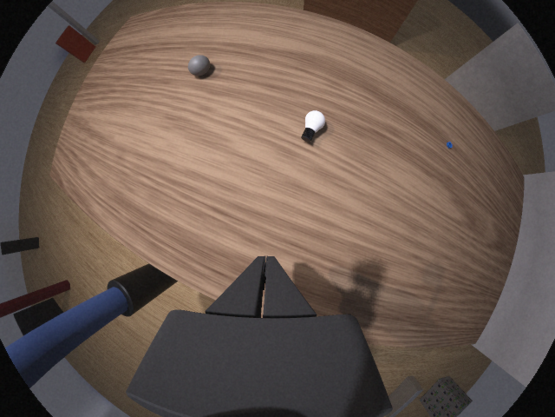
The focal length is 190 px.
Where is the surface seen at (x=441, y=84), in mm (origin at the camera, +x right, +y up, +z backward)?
(406, 305, -272)

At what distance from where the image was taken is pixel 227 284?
293mm

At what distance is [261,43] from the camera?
0.283m

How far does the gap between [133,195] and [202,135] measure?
18.1cm

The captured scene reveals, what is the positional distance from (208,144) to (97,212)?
319 millimetres

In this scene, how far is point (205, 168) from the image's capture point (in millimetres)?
290

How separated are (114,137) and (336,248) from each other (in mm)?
506

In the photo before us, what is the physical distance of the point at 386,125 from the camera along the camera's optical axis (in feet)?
0.921

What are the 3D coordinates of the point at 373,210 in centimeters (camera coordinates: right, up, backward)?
(15.6, -0.4, -28.4)

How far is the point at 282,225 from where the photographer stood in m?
0.288

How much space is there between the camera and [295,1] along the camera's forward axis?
90.2 cm

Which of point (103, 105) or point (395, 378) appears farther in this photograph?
point (395, 378)

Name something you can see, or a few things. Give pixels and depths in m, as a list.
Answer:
- bulb (312, 124): 0.258 m
- ball (199, 65): 0.251 m

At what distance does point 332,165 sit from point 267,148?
10.5 centimetres

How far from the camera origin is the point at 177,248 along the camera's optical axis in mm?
294

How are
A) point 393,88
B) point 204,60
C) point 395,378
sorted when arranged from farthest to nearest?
point 395,378 → point 393,88 → point 204,60

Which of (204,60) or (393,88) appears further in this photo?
(393,88)

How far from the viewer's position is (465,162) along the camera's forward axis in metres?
0.276
